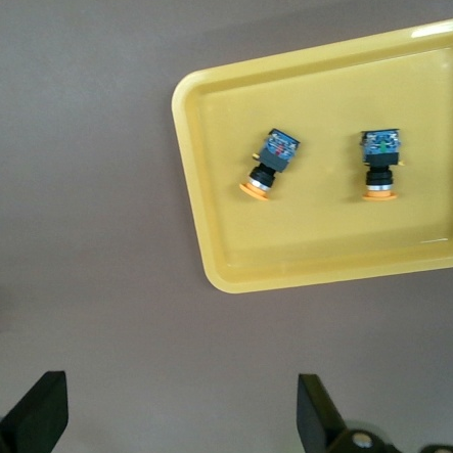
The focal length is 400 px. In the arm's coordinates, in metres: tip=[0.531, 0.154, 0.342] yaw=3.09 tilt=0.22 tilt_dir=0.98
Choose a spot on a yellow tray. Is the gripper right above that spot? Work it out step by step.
Yellow tray: pixel (422, 80)
Spot straight below the gripper: (233, 204)
Error right in the image ≈ 0.206 m
Error up in the image ≈ 0.143 m
Image right, in the arm's axes = (cos(yaw), sin(yaw)) = (cos(3.09), sin(3.09)) = (-0.999, 0.052)
Image up, in the arm's axes = (-sin(yaw), cos(yaw)) = (-0.052, -0.999)
Move = error right × image right + error up × image up = 0.206 × (-0.999, 0.052) + 0.143 × (-0.052, -0.999) = (-0.213, -0.132) m
Target = tip + move = (0.531, 0.154) + (-0.213, -0.132) = (0.318, 0.022) m
Length of the move = √((-0.213)² + (-0.132)²) = 0.251 m
Lined up (within 0.02 m)? 0.251 ≥ 0.02, so no
